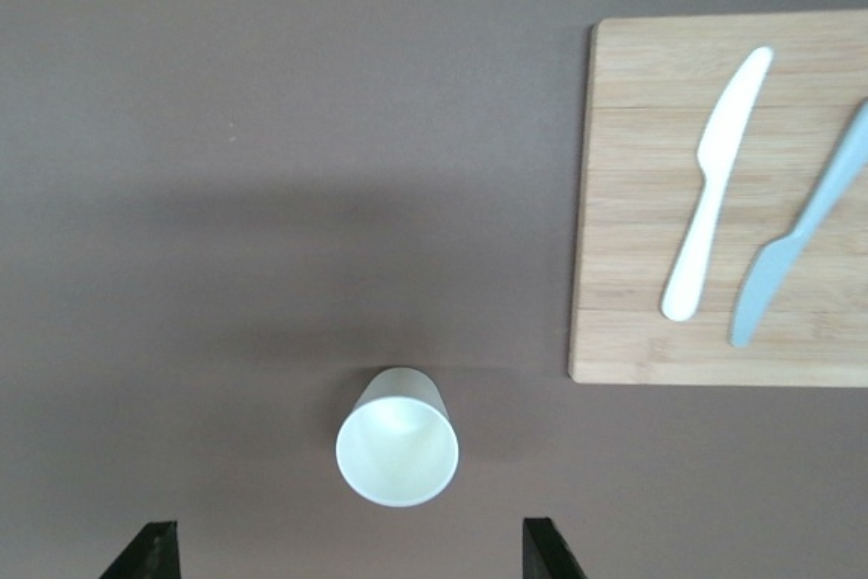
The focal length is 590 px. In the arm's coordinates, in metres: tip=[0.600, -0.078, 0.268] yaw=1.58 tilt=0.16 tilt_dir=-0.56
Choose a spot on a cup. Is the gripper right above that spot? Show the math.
Cup: at (397, 448)
Spot straight below the gripper: (403, 305)
Gap right in the image ≈ -0.004 m
Gap up in the image ≈ -0.104 m
Image right, in the arm's axes = (cos(yaw), sin(yaw)) = (cos(1.58), sin(1.58)) = (-0.009, 1.000)
Image up, in the arm's axes = (-sin(yaw), cos(yaw)) = (-1.000, -0.009)
Move = gap right × image right + gap up × image up = -0.004 × (-0.009, 1.000) + (-0.104) × (-1.000, -0.009) = (0.104, -0.003) m
New position = tip + move = (0.600, -0.078) + (0.104, -0.003) = (0.704, -0.081) m
Length of the move = √(0.104² + (-0.003)²) = 0.104 m
Lined up (within 0.02 m)? 0.104 ≥ 0.02, so no
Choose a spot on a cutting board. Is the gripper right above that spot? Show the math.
Cutting board: at (662, 71)
Spot straight below the gripper: (403, 305)
Gap right in the image ≈ 0.161 m
Gap up in the image ≈ 0.155 m
Image right, in the arm's axes = (cos(yaw), sin(yaw)) = (cos(1.58), sin(1.58)) = (-0.009, 1.000)
Image up, in the arm's axes = (-sin(yaw), cos(yaw)) = (-1.000, -0.009)
Move = gap right × image right + gap up × image up = 0.161 × (-0.009, 1.000) + 0.155 × (-1.000, -0.009) = (-0.156, 0.160) m
New position = tip + move = (0.600, -0.078) + (-0.156, 0.160) = (0.444, 0.082) m
Length of the move = √((-0.156)² + 0.160²) = 0.223 m
Lined up (within 0.02 m)? 0.223 ≥ 0.02, so no
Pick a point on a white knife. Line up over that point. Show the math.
White knife: at (722, 136)
Spot straight below the gripper: (403, 305)
Gap right in the image ≈ 0.202 m
Gap up in the image ≈ 0.116 m
Image right, in the arm's axes = (cos(yaw), sin(yaw)) = (cos(1.58), sin(1.58)) = (-0.009, 1.000)
Image up, in the arm's axes = (-sin(yaw), cos(yaw)) = (-1.000, -0.009)
Move = gap right × image right + gap up × image up = 0.202 × (-0.009, 1.000) + 0.116 × (-1.000, -0.009) = (-0.118, 0.201) m
New position = tip + move = (0.600, -0.078) + (-0.118, 0.201) = (0.482, 0.123) m
Length of the move = √((-0.118)² + 0.201²) = 0.233 m
Lined up before the move (within 0.02 m)? 0.233 ≥ 0.02, so no
